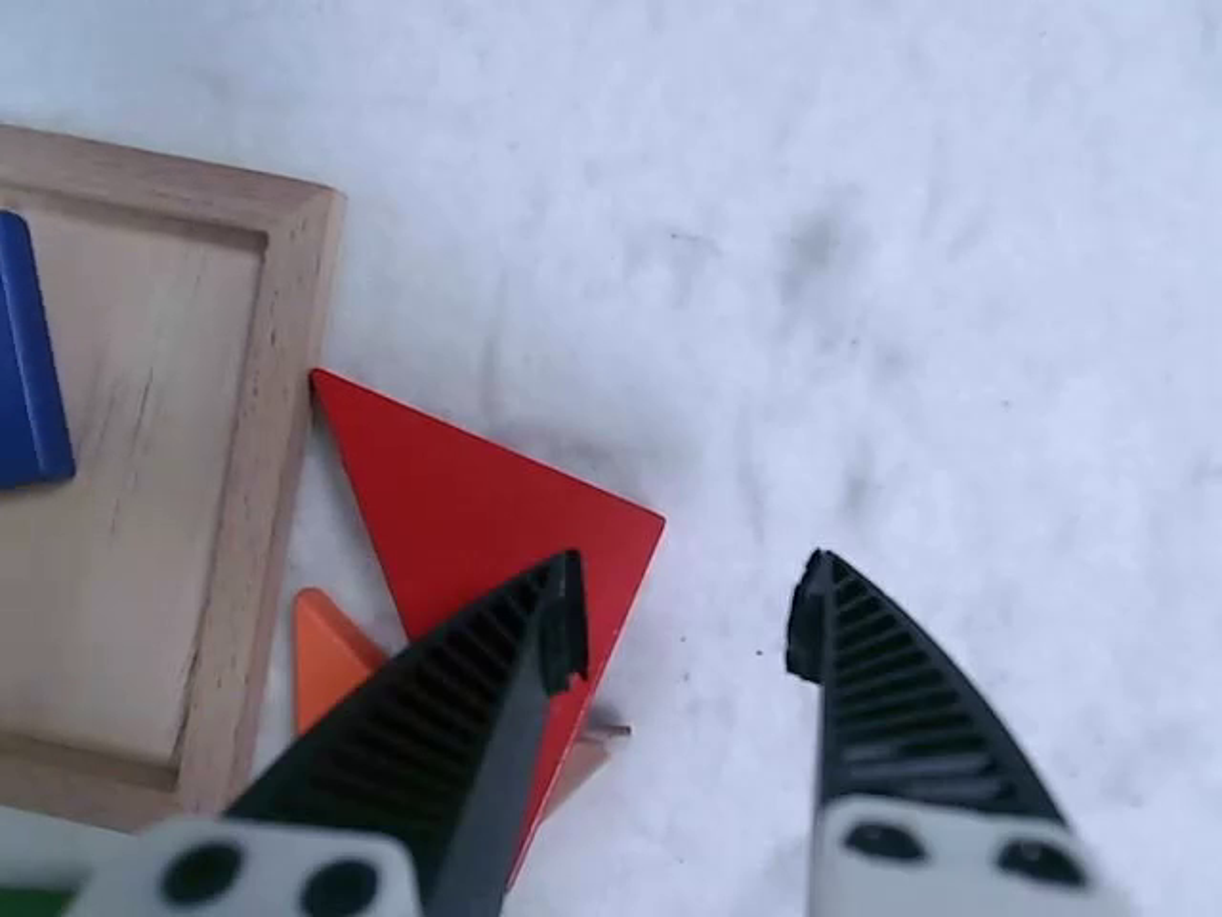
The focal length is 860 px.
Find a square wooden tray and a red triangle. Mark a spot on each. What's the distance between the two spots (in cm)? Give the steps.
Square wooden tray: at (184, 272), depth: about 15.5 cm
Red triangle: at (461, 511), depth: about 15.1 cm
Difference in the image plane: about 6.6 cm
Depth difference = 15.5 - 15.1 = 0.4 cm
Distance = sqrt(difference in the image plane^2 + depth difference^2) = sqrt(6.6^2 + 0.4^2) = 6.6 cm
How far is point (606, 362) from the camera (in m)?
0.16
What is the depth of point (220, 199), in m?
0.15
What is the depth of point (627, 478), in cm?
16.0
